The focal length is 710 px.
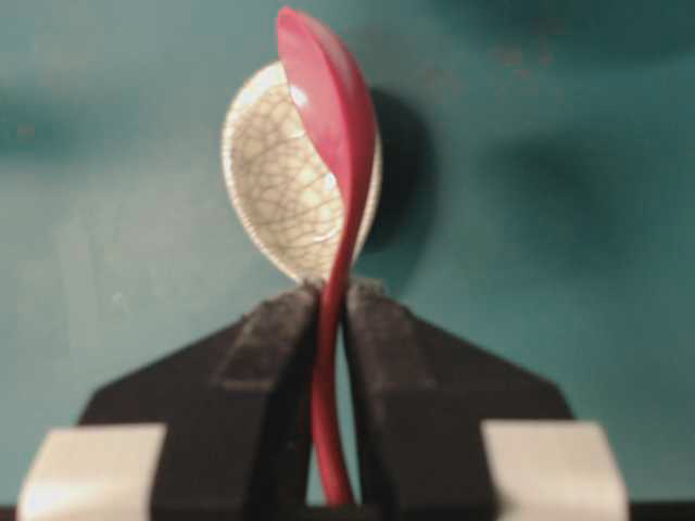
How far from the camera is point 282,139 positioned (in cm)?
27.0

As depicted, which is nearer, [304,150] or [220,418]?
[220,418]

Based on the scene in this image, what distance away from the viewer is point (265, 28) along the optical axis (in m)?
0.289

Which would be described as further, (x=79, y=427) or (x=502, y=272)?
(x=502, y=272)

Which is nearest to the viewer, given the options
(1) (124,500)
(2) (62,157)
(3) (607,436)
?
(1) (124,500)

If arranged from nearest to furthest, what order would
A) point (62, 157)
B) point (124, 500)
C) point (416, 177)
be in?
point (124, 500) < point (416, 177) < point (62, 157)

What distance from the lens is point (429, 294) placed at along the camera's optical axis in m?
0.260

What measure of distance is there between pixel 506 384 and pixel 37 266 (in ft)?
0.891

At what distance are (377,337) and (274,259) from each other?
5.68 inches

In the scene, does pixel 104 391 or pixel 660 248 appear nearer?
pixel 104 391

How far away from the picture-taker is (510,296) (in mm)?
251

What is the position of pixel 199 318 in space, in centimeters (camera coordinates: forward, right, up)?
(28.8, -5.9, -2.0)

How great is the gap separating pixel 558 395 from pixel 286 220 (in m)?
0.190

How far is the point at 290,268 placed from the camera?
9.95 inches

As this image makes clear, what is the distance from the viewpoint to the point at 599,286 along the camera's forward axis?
0.242 m

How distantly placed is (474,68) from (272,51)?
0.083 m

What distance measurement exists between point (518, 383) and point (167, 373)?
1.82 inches

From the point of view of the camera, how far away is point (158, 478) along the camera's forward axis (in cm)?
7.7

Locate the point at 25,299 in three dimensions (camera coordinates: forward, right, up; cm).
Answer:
(31.3, -14.1, -1.3)

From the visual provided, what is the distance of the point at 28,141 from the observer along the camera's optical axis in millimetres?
320

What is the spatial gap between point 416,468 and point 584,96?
0.677 ft

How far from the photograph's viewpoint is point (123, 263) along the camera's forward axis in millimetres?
300

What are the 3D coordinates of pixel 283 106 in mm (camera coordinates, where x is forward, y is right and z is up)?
(265, -22, 61)
